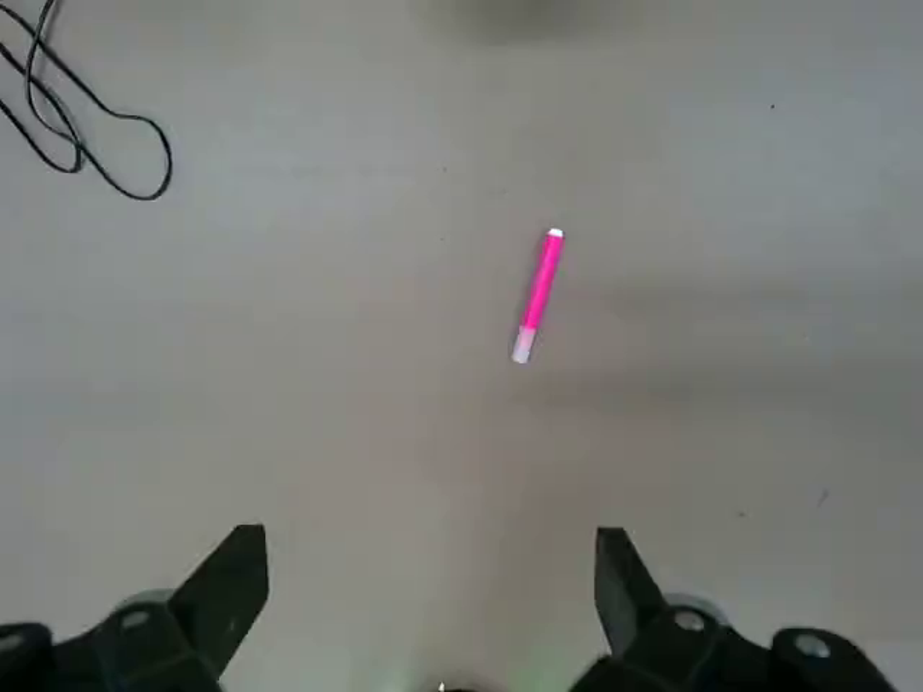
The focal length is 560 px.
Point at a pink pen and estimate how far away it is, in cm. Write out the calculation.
Location: (553, 245)
Endpoints: (519, 362), (557, 230)
Size in the image = √((557 − 519)² + (362 − 230)²) = 137 px
True size ≈ 13.1 cm
Depth = focal length × true size ÷ size in the image = 560 × 13.1 ÷ 137 = 53.5 cm
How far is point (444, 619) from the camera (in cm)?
63.2
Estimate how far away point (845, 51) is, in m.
0.49
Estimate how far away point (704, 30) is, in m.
0.49
